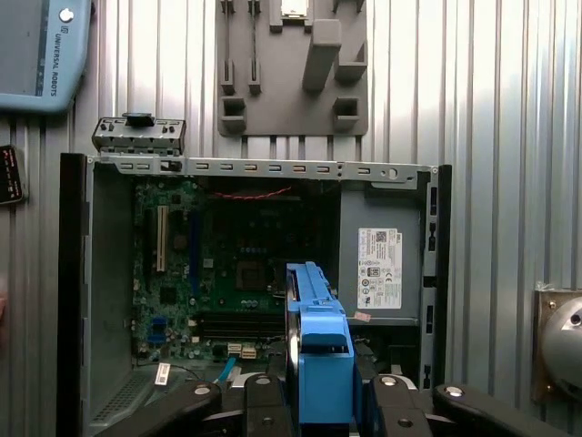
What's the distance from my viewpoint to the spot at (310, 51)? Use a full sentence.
The spot at (310, 51) is at a depth of 38.5 cm.

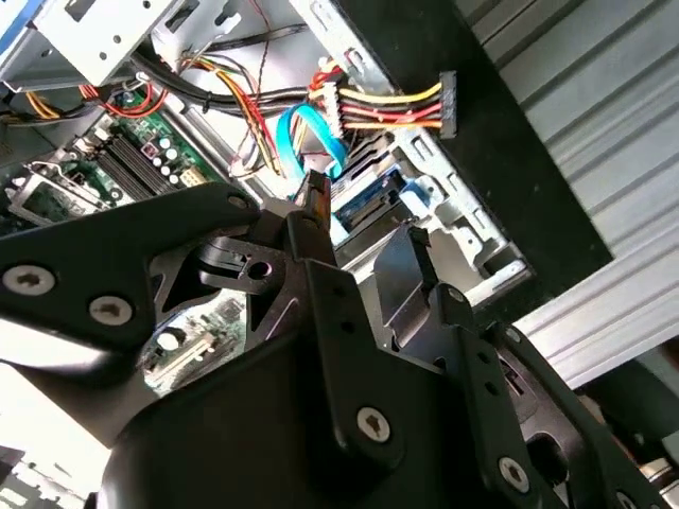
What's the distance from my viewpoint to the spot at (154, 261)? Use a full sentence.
The spot at (154, 261) is at a depth of 8.0 cm.

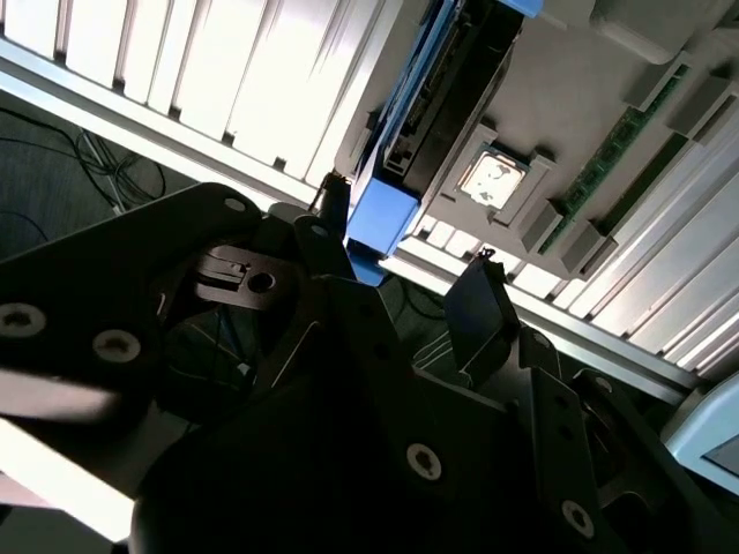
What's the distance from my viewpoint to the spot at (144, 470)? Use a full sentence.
The spot at (144, 470) is at a depth of 6.1 cm.

